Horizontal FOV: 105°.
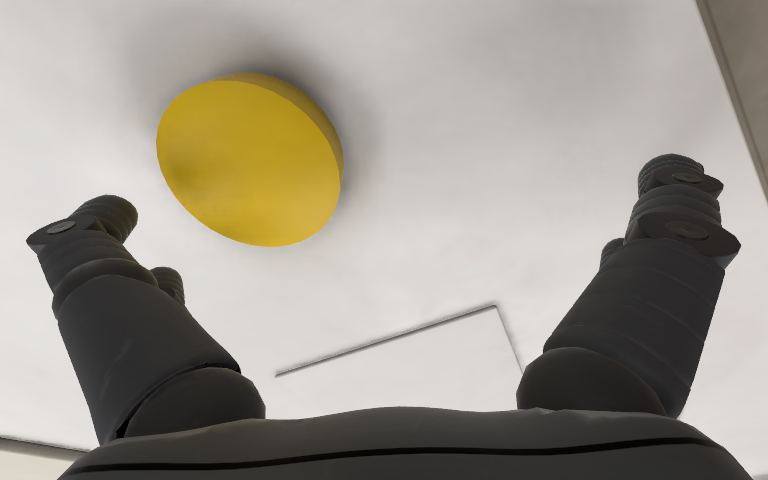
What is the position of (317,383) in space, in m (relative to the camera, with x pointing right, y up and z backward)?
(-0.060, -0.130, -0.266)

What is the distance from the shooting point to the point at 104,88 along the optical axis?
0.13 meters

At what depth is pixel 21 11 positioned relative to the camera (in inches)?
4.34

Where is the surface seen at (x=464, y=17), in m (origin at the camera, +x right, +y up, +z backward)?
(0.032, 0.087, -0.115)

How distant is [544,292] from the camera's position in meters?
0.21

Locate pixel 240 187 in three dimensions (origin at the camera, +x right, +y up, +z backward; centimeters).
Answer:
(-6.1, 2.2, -12.5)

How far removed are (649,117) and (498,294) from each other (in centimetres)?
12.7

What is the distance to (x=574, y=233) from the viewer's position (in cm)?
17.9

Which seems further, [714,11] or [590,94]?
[714,11]

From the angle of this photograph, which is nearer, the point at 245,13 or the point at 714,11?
the point at 245,13

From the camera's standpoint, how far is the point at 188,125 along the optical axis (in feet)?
0.36

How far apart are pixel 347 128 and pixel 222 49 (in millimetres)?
58

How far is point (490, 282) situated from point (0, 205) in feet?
0.94

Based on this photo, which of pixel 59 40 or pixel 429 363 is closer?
pixel 59 40

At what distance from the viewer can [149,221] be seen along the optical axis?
16.6cm

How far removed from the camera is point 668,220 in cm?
6.9

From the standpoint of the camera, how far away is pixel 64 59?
0.392 feet

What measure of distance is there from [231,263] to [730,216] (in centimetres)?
30.4

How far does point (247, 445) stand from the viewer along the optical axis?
3.4 cm

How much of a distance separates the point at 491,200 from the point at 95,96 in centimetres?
19.3

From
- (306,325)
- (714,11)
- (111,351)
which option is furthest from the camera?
(714,11)

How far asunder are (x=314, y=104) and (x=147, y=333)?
109mm

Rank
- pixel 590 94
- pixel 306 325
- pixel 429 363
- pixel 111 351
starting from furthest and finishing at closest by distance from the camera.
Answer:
pixel 429 363 > pixel 306 325 > pixel 590 94 > pixel 111 351
